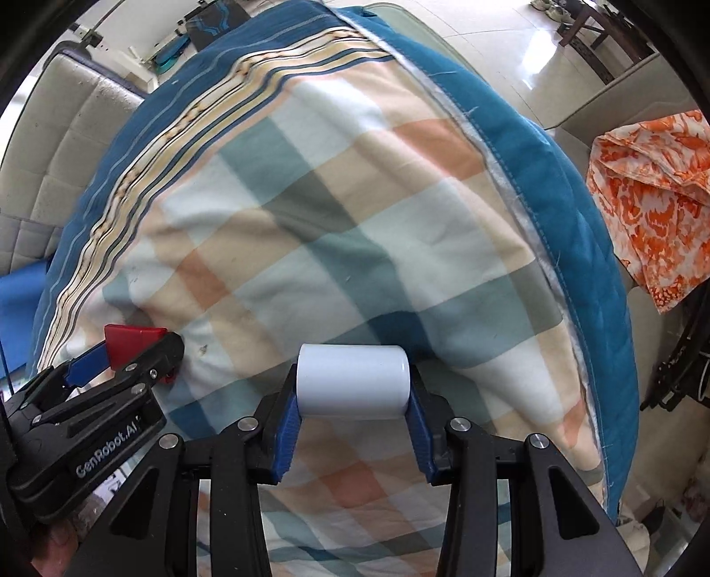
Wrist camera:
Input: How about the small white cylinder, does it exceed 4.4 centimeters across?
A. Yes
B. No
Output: B. No
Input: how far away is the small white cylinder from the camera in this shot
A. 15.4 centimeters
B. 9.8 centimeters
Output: B. 9.8 centimeters
